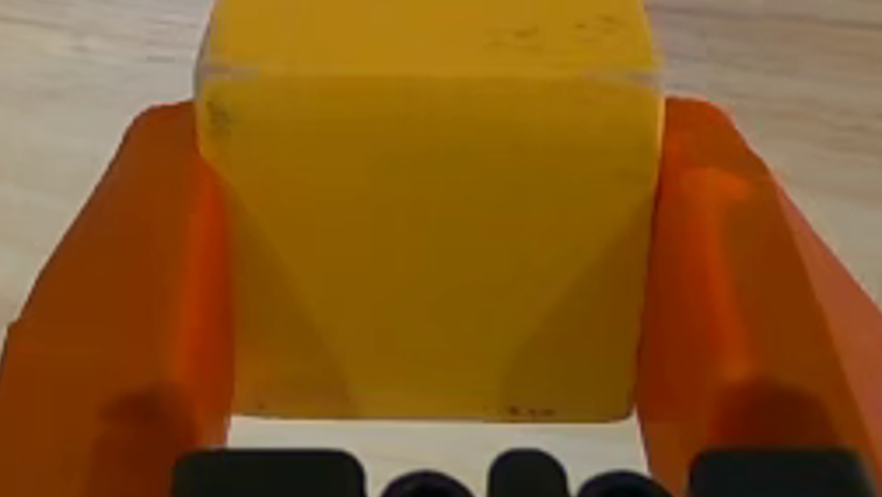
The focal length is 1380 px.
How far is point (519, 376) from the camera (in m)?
0.135
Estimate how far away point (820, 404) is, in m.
0.098
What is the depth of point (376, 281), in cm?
13.1
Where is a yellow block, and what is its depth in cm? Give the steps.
Location: (428, 89)
Edges: (215, 168), (656, 168)
Size in pixels = 656 - 215 = 441 px
Real size: about 4.0 cm
Depth = focal length * real size / size in pixels = 1380 * 4.0 / 441 = 12.5 cm
